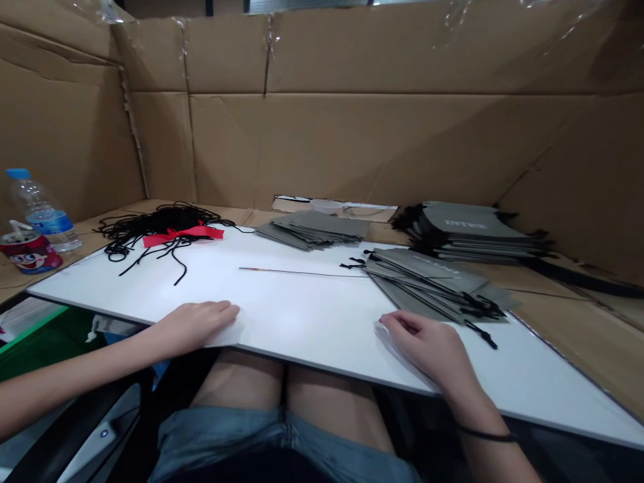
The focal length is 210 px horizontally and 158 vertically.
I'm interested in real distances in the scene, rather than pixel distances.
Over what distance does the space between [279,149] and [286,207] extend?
252 mm

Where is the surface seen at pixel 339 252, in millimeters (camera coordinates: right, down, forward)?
(38, 36, 584)

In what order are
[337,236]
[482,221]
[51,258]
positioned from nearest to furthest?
[51,258] < [337,236] < [482,221]

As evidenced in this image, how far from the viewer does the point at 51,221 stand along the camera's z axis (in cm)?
26.6

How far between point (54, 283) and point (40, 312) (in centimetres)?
46.2

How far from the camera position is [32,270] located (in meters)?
0.233

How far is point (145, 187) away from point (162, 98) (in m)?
0.370

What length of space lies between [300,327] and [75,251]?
1.690 ft

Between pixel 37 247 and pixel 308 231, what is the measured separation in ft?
1.898

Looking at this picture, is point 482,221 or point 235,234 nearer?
point 235,234

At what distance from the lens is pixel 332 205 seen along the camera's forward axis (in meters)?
0.811

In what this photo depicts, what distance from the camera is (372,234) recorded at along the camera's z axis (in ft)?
2.398

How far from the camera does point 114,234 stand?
0.406 m

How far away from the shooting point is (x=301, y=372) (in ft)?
1.292

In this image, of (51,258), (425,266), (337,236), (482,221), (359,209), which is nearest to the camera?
(51,258)

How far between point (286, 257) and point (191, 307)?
0.917ft

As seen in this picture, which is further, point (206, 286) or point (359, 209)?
point (359, 209)

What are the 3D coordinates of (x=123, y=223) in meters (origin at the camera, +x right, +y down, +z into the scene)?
(-0.541, -0.067, 0.453)

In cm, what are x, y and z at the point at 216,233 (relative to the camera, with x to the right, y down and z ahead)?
(-27.0, -2.8, 50.8)

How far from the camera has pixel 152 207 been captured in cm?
59.3

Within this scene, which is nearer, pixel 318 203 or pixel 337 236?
pixel 337 236

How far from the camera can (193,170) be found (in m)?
0.639

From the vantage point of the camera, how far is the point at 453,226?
0.694 metres
